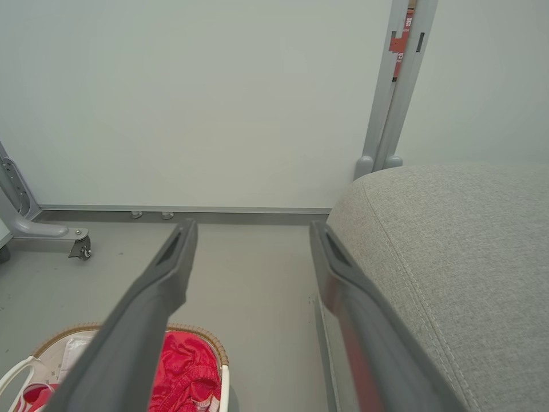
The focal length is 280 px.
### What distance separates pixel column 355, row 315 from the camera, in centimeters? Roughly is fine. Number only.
7

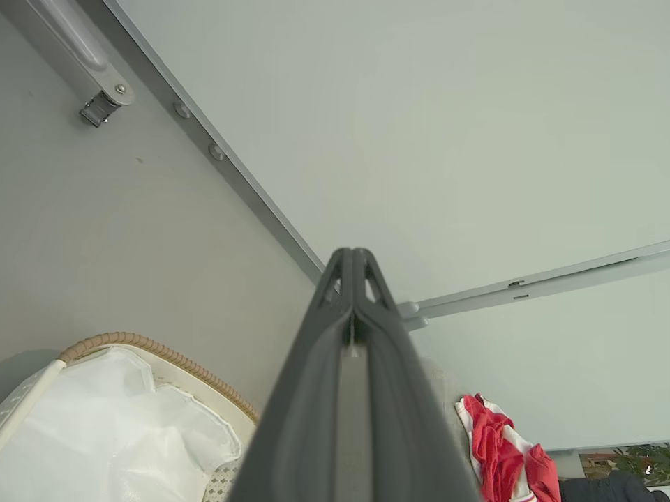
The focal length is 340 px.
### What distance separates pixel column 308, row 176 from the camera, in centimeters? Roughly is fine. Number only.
69

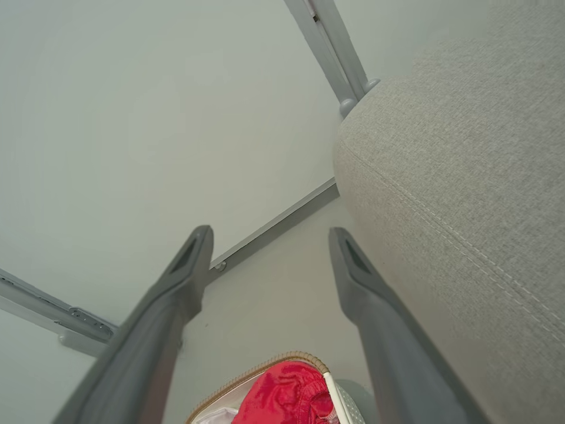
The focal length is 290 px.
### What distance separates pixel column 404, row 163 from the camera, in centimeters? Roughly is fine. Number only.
29

